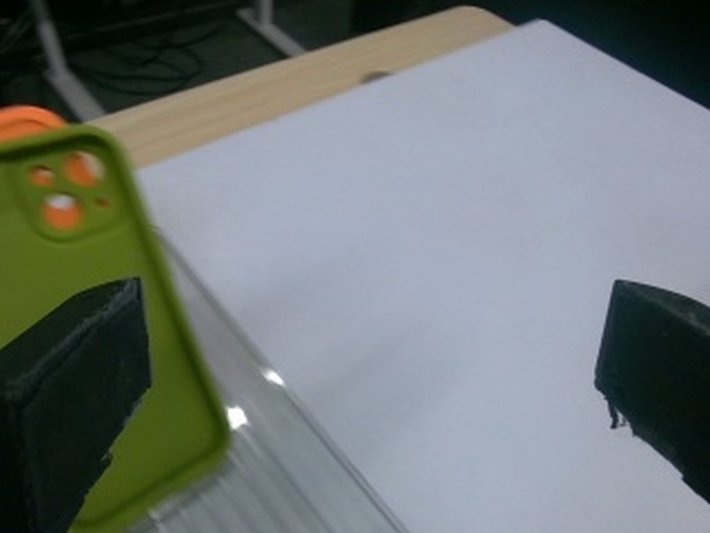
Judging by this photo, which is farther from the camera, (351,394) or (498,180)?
(498,180)

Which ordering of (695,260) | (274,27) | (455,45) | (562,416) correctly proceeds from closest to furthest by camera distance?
(562,416), (695,260), (455,45), (274,27)

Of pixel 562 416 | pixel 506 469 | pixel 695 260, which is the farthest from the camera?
pixel 695 260

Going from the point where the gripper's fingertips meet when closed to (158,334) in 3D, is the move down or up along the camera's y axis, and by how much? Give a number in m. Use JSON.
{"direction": "down", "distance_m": 0.021}

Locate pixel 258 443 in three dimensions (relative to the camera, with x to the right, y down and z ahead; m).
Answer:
(-0.047, 0.085, 0.230)

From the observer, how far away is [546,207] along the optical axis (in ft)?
1.229

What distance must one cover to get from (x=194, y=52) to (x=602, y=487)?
178.6 cm

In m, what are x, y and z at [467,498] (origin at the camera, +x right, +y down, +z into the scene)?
(0.053, 0.111, 0.232)

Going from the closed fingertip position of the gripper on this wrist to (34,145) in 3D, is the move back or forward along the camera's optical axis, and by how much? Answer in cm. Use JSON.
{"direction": "forward", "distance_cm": 4.1}

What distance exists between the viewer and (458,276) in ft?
1.039

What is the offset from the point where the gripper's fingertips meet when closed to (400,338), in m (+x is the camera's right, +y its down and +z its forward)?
(0.022, 0.035, 0.167)

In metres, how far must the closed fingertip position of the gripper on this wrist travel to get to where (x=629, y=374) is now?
0.053

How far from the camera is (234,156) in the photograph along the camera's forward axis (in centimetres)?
35.4

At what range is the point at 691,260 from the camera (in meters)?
0.363

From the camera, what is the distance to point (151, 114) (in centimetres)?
40.6

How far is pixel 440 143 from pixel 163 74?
1.440 m

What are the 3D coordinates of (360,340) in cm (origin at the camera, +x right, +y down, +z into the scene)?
(0.3, 4.2, 27.5)

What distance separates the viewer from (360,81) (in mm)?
484

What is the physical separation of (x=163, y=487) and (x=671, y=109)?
559mm

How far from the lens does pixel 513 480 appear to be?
241 mm

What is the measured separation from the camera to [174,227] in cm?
30.3

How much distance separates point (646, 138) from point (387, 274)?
31.7cm

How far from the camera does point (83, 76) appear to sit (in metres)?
1.466

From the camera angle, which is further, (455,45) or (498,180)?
(455,45)

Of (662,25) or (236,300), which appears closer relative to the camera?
(236,300)

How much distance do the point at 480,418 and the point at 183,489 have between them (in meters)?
0.152

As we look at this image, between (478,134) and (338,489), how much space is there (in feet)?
1.033
